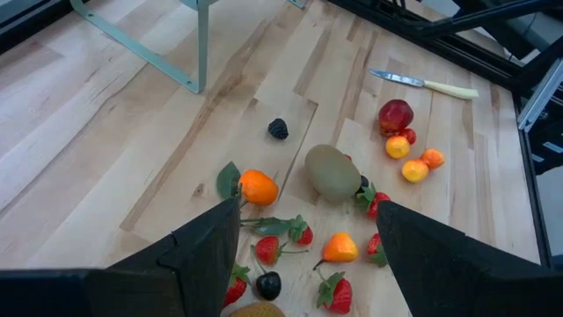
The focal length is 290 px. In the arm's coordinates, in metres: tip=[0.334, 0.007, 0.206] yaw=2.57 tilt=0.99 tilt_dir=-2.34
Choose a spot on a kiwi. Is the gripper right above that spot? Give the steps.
Kiwi: at (332, 172)
Where the gripper would land: (237, 295)
Offset right in the image ≈ 0.091 m
Offset up in the image ≈ 0.126 m
Image right, in the arm's axes = (cos(yaw), sin(yaw)) = (cos(2.57), sin(2.57)) = (-0.841, 0.541)
Image up, in the arm's axes = (-sin(yaw), cos(yaw)) = (-0.541, -0.841)
Move = offset right × image right + offset up × image up = 0.091 × (-0.841, 0.541) + 0.126 × (-0.541, -0.841) = (-0.145, -0.057) m
Goal = tip + move = (0.334, 0.007) + (-0.145, -0.057) = (0.189, -0.050) m
Distance to move = √((-0.145)² + (-0.057)²) = 0.156 m
Lined up (within 0.02 m)? 0.156 ≥ 0.02, so no
